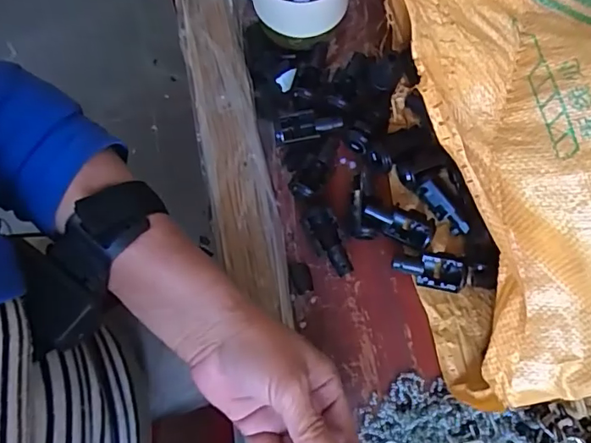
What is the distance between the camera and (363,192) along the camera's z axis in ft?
1.244

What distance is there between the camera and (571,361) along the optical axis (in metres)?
0.307

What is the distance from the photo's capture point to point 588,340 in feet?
0.988

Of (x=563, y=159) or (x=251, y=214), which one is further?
(x=251, y=214)

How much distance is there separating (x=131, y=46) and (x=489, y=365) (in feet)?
4.075

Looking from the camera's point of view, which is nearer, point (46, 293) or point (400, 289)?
point (46, 293)

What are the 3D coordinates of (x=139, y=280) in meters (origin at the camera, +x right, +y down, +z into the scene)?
(-0.089, 0.033, 0.316)

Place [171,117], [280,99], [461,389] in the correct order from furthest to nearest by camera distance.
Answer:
1. [171,117]
2. [280,99]
3. [461,389]

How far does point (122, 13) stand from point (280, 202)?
113.3 cm

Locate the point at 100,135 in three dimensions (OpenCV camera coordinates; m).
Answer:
(-0.118, -0.055, 0.330)

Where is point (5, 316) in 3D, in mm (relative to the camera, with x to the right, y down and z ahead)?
(-132, 42, 260)

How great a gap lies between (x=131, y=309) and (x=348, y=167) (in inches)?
7.37

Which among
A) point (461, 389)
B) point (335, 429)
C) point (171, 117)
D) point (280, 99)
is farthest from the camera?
point (171, 117)

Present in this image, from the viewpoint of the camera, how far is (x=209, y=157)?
400 mm

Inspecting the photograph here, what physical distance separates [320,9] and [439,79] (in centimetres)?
14.7

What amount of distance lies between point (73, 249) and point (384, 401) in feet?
0.732

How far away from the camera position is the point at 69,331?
30.5 cm

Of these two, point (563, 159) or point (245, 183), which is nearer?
point (563, 159)

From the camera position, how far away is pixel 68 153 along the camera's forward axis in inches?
12.46

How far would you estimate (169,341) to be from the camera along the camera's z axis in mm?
319

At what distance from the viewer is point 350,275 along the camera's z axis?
38.5 cm

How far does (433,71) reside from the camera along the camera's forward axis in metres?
0.258

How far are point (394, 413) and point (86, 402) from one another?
199mm
